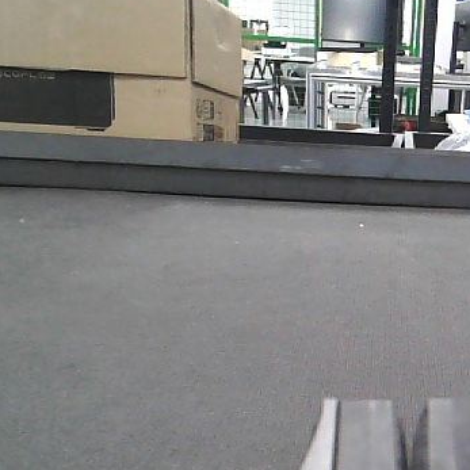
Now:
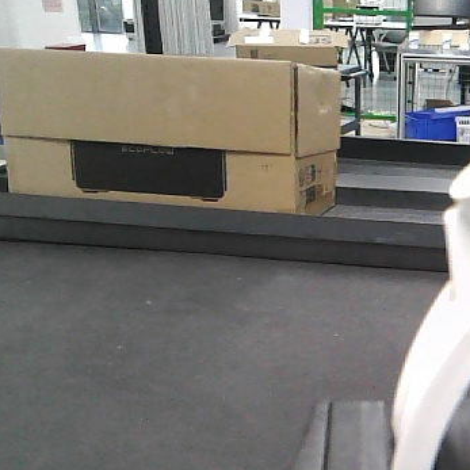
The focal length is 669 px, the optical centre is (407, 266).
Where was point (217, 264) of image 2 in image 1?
[104, 197]
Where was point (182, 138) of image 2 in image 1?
[65, 60]
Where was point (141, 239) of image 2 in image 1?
[17, 174]
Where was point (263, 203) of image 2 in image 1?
[157, 134]
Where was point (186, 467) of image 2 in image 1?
[54, 333]
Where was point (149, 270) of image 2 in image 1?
[24, 201]
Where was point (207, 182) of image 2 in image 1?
[93, 109]
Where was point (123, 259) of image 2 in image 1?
out of view
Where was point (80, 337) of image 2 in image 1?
out of view
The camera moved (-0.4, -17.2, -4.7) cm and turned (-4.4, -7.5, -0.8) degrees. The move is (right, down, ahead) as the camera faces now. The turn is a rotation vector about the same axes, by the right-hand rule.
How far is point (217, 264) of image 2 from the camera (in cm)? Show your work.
Same point in image 1: (104, 197)
Lens distortion: small
With the camera's turn undone = (104, 197) rotated by (4.4, 7.5, 0.8) degrees = (203, 146)
Parallax in y = 146 − 264 = -118 px
Pixels from centre = 146 − 266 = -120 px
Depth = (focal length × move down − pixels from centre × move ahead) / parallax = (669 × (-17.2) − (-120) × (-4.7)) / (-118) = (-11506.8 − 564) / (-118) = -12070.8 / (-118) = 102.3 cm
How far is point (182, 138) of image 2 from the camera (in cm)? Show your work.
Same point in image 1: (65, 60)
Lens distortion: small
With the camera's turn undone = (65, 60) rotated by (4.4, 7.5, 0.8) degrees = (165, 11)
Parallax in y = 11 − 138 = -127 px
Pixels from centre = 11 − 266 = -255 px
Depth = (focal length × move down − pixels from centre × move ahead) / parallax = (669 × (-17.2) − (-255) × (-4.7)) / (-127) = (-11506.8 − 1198.5) / (-127) = -12705.3 / (-127) = 100.0 cm
